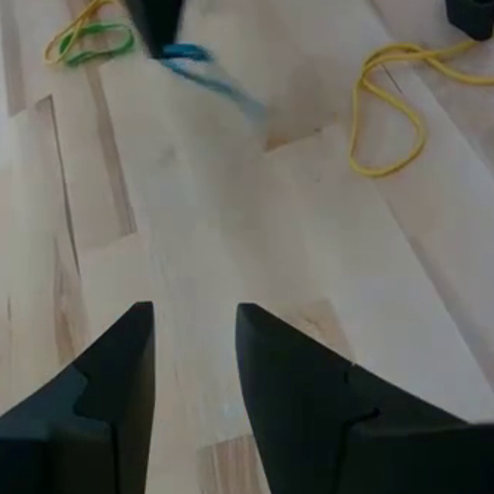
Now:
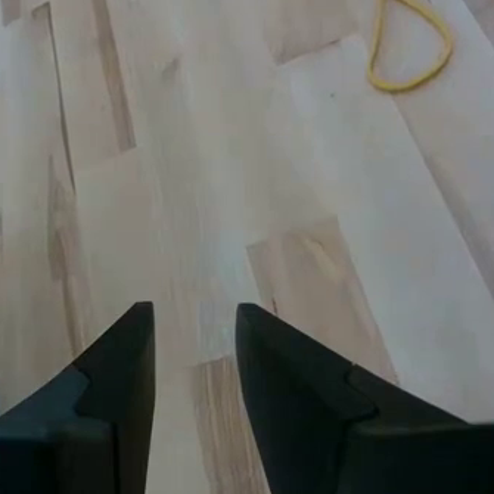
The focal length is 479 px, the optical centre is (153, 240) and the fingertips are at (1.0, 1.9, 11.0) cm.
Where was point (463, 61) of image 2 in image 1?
[436, 147]
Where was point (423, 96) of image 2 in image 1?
[402, 180]
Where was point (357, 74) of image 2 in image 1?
[339, 159]
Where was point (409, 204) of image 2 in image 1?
[397, 285]
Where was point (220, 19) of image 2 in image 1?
[212, 111]
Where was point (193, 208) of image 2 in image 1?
[193, 291]
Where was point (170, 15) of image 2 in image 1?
[165, 107]
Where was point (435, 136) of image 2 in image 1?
[416, 219]
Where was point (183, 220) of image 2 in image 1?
[184, 303]
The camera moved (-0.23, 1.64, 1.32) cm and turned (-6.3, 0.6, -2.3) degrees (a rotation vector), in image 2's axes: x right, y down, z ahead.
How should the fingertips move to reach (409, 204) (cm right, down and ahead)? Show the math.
In image 1: (397, 285)
Lens distortion: small
Corrected for the turn = (397, 285) rotated by (6.3, -0.6, 2.3) degrees = (389, 242)
Parallax in y = 242 − 204 = 38 px
Pixels from centre = 242 − 240 = 2 px
Depth = (focal length × move down − pixels from centre × move ahead) ÷ parallax = (479 × 1.64 − 2 × 1.32) ÷ 38 = (785.56 − 2.64) ÷ 38 = 782.92 ÷ 38 = 20.6 cm
Right of the camera = (x − centre x) × depth ÷ focal length = (409 − 153) × 20.6 ÷ 479 = 11.0 cm
Down from the camera = (y − centre y) × depth ÷ focal length = (204 − 240) × 20.6 ÷ 479 = -1.5 cm
From the fingertips = (right, down, depth) − fingertips = (11.0, -1.5, 20.6) − (1.0, 1.9, 11.0) = (10.0, -3.4, 9.6) cm
Between the fingers? no
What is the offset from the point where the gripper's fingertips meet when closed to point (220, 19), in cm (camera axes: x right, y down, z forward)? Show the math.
In image 1: (212, 111)
Lens distortion: small
Corrected for the turn = (212, 111) rotated by (6.3, -0.6, 2.3) degrees = (215, 55)
Parallax in y = 55 − 19 = 36 px
Pixels from centre = 55 − 240 = -185 px
Depth = (focal length × move down − pixels from centre × move ahead) ÷ parallax = (479 × 1.64 − (-185) × 1.32) ÷ 36 = (785.56 − (-244.2)) ÷ 36 = 1029.76 ÷ 36 = 28.6 cm
Right of the camera = (x − centre x) × depth ÷ focal length = (220 − 153) × 28.6 ÷ 479 = 4.0 cm
Down from the camera = (y − centre y) × depth ÷ focal length = (19 − 240) × 28.6 ÷ 479 = -13.2 cm
From the fingertips = (right, down, depth) − fingertips = (4.0, -13.2, 28.6) − (1.0, 1.9, 11.0) = (3.0, -15.1, 17.6) cm
Between the fingers? no
